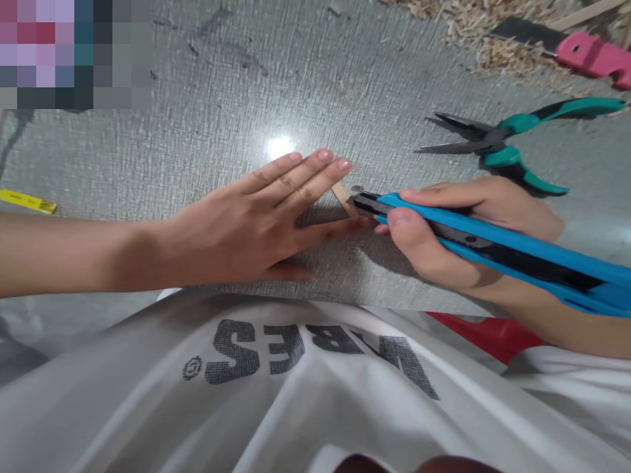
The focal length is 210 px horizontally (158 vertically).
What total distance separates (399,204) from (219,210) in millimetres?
125

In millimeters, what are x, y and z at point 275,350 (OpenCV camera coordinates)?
(-35, 131, 180)

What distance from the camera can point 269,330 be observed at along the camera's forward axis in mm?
202

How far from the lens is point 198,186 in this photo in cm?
16.5

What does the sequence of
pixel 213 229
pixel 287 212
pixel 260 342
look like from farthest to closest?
1. pixel 260 342
2. pixel 287 212
3. pixel 213 229

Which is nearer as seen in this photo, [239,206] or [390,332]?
[239,206]

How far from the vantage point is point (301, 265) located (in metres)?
0.211

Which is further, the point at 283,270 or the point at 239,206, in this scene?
the point at 283,270

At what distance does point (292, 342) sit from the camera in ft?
0.628

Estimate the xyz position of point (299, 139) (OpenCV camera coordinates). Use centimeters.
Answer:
(-1.4, -10.4, 17.1)

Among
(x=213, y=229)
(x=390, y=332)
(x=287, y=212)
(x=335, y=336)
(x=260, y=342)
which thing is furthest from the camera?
(x=390, y=332)

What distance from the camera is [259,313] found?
0.208 m

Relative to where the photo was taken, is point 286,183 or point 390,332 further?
point 390,332

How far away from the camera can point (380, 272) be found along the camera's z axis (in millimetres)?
237

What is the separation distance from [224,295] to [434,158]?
26.7cm

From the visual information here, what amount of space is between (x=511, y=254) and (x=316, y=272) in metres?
0.138

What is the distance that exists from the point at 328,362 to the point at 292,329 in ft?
0.202

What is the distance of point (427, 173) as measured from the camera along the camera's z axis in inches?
8.20

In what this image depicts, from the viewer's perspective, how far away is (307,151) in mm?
176

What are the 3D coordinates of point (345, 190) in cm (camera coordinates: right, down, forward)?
(2.5, -5.4, 19.5)

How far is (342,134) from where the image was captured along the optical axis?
17.9 cm

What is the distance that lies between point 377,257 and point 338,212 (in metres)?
0.076

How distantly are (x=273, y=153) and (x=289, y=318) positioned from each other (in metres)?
0.215
